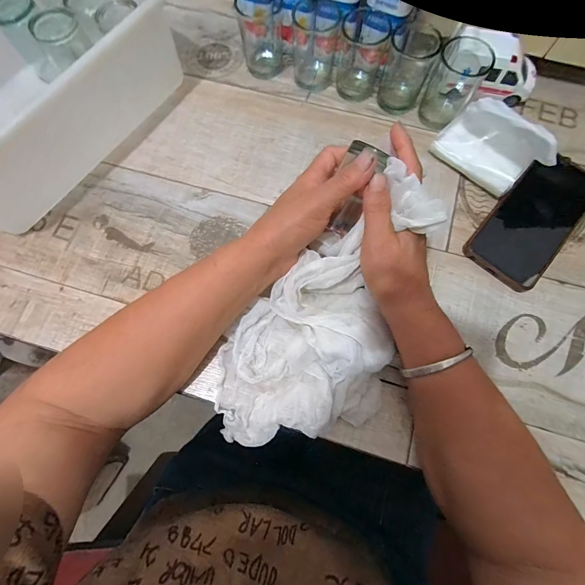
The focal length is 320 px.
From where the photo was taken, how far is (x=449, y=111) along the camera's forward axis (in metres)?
0.380

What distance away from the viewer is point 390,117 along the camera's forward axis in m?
0.381

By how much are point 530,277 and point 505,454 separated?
0.611 feet

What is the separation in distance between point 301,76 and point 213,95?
0.113 metres

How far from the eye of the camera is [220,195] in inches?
14.12

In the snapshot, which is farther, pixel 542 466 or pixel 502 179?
pixel 502 179

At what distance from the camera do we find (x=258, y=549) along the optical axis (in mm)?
230

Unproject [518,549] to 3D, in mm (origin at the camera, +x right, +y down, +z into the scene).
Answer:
(149, 169, 208)

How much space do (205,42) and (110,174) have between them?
0.221m

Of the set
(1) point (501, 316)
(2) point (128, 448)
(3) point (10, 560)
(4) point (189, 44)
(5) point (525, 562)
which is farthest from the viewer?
(2) point (128, 448)

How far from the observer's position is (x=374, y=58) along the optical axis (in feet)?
1.250

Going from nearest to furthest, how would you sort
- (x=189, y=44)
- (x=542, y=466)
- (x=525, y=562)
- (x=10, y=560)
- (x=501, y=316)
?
(x=10, y=560) < (x=525, y=562) < (x=542, y=466) < (x=501, y=316) < (x=189, y=44)

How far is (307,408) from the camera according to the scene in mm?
270

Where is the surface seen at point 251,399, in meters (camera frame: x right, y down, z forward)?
(-0.038, 0.100, 0.294)

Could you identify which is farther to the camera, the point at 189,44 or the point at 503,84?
the point at 189,44

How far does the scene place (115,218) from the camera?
354 millimetres

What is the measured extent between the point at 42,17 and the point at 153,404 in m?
0.425

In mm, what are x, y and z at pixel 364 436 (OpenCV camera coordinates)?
(66, 132, 288)

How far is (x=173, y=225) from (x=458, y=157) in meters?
0.325

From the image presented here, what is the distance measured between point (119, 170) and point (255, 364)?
0.281 metres

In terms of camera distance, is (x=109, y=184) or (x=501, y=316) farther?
(x=109, y=184)

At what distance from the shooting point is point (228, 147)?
0.373 metres

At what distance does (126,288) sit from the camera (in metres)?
0.333
